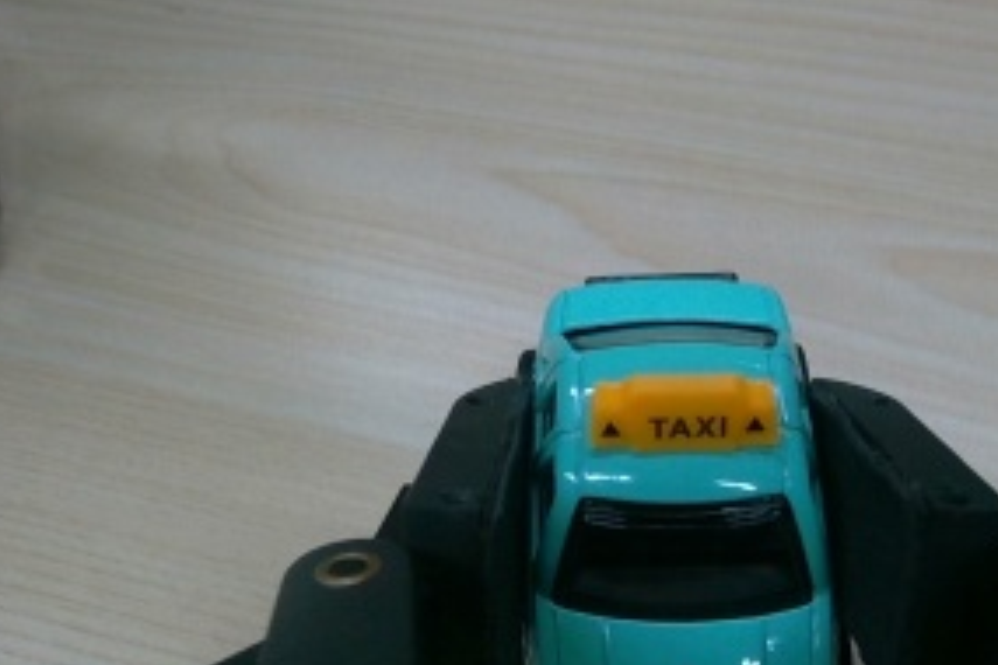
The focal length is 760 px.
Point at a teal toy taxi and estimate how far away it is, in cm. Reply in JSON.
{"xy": [677, 547], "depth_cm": 7.6}
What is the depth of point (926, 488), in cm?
6.9
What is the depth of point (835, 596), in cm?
8.3
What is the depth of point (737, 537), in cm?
7.6
